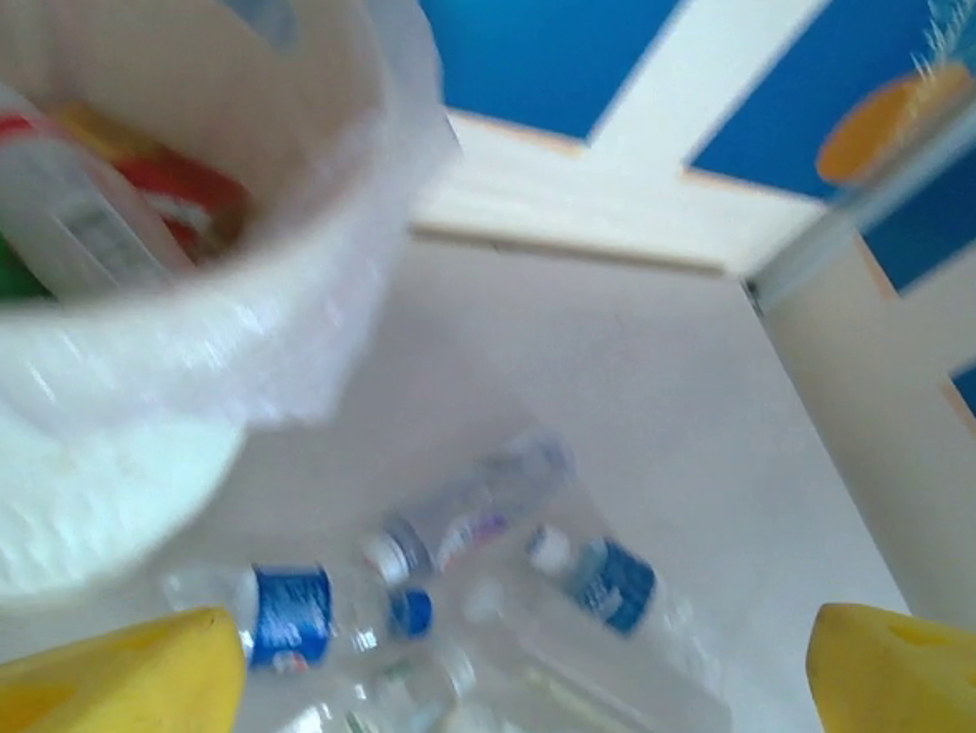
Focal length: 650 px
<question>Would a 470 mm advance of the TCP along its approach vector fall short of the blue label at (292, 631)?</question>
<answer>no</answer>
<question>Please say if the white-capped bottle at (78, 224) is on the left or right of the tool.</question>
<answer>left</answer>
<question>The white-capped bottle at (78, 224): how far in front of the fingers, along the direction the hand points?</question>
<answer>approximately 191 mm</answer>
<question>Please report the up or down distance, in the wrist camera image, between the gripper's pointing line and the white-capped bottle at (78, 224).</question>
<answer>up by 23 mm</answer>
<question>can u tell if the blue label at (292, 631) is left or right of gripper</question>
<answer>left</answer>
